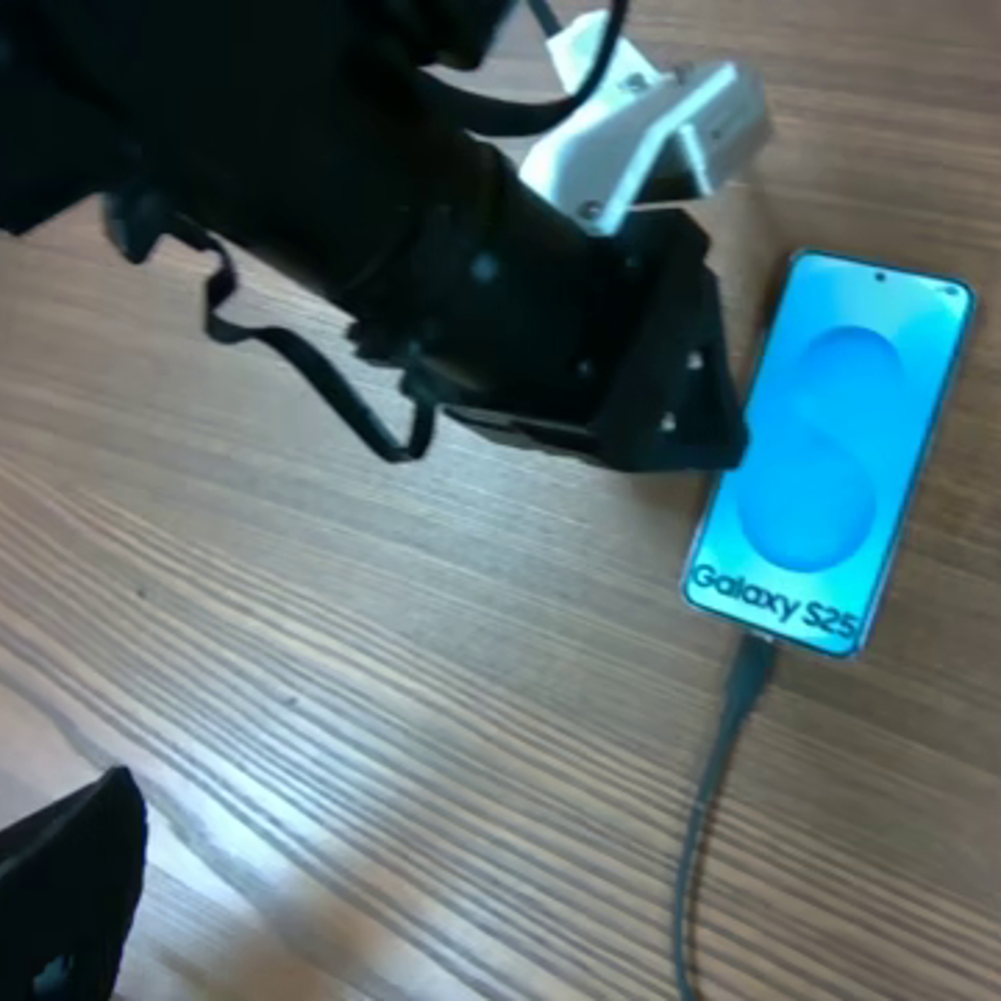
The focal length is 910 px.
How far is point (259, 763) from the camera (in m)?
0.414
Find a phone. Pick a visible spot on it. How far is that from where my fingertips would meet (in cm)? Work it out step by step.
Where the fingertips would meet: at (576, 829), depth ≈ 9.5 cm
Phone: at (799, 529), depth ≈ 34.0 cm
Forward = object depth − fingertip depth = 34.0 − 9.5 = 24.5 cm
Right of the fingertips ≈ 8.4 cm
Down from the fingertips ≈ -2.3 cm
Distance = √(forward² + right² + down²) = √(24.5² + 8.4² + (-2.3)²) = 26.0 cm
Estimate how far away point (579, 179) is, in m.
0.250
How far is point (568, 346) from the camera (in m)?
0.242
